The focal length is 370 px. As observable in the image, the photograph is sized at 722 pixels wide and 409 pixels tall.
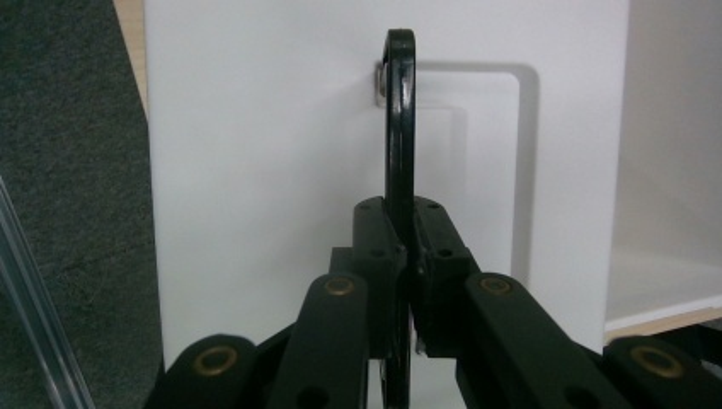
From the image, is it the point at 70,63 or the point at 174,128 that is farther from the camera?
the point at 70,63

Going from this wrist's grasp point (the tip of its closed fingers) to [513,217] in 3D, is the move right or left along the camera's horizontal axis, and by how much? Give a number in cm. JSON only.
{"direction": "right", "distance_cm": 6.8}

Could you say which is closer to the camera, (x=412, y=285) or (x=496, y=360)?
(x=496, y=360)

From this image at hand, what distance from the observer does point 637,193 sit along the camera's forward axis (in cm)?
34.6

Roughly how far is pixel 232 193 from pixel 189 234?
2.6 cm

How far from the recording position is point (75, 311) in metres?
0.951

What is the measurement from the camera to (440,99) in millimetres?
173

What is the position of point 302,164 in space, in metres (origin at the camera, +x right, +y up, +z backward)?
(-0.027, 0.018, -0.168)

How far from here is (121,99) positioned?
884 millimetres

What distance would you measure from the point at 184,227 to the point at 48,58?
1.008 m

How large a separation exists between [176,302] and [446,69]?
0.165 metres

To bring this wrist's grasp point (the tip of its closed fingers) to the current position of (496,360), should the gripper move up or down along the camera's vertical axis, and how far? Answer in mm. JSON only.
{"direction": "down", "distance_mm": 18}

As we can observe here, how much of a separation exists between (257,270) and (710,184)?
431 millimetres

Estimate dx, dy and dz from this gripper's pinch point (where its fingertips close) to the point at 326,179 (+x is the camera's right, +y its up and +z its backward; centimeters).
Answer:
(-2.6, 1.9, -5.7)

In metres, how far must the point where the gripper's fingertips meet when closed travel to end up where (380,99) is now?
0.078

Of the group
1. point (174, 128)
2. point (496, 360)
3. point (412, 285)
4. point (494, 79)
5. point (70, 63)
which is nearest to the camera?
point (496, 360)

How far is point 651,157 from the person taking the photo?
13.46 inches

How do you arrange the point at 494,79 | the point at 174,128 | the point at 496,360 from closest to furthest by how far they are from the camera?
the point at 496,360, the point at 174,128, the point at 494,79

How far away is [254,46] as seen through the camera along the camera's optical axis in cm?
15.3

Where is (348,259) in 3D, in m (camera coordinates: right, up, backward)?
(-0.003, -0.013, -0.088)

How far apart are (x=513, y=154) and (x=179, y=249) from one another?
0.164m

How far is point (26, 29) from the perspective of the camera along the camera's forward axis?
0.837 meters

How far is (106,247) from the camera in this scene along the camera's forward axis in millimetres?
937

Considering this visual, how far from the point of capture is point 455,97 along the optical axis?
17.3 cm

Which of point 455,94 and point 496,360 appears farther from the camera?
point 455,94

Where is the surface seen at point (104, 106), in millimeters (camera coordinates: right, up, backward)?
(-618, 237, -883)

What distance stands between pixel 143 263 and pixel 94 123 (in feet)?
1.195
